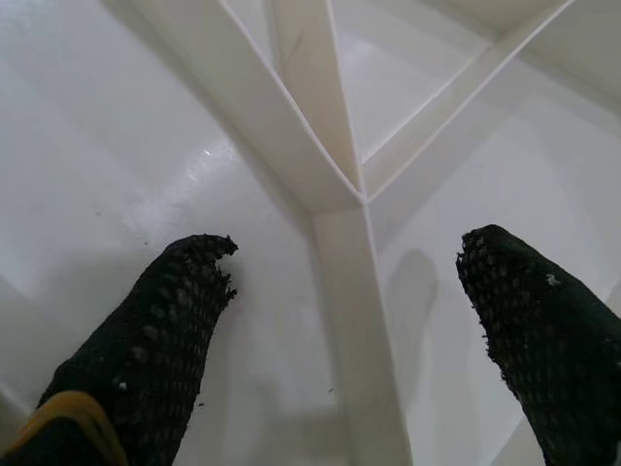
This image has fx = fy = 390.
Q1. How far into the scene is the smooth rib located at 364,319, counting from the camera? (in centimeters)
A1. 10.4 centimeters

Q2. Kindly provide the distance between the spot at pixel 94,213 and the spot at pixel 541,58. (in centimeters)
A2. 18.9 centimeters

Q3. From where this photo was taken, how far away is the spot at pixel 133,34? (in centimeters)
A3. 10.3 centimeters

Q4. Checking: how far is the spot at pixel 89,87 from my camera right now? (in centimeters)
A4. 9.8 centimeters

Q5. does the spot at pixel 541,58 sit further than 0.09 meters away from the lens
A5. Yes

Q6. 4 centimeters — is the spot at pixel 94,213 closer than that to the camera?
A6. No

